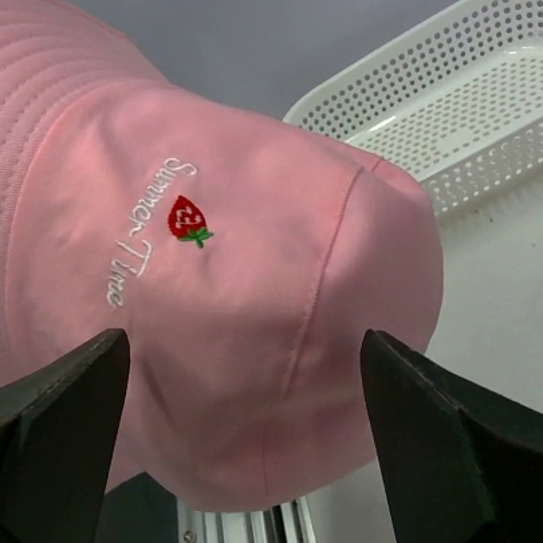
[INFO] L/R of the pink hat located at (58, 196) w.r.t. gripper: left
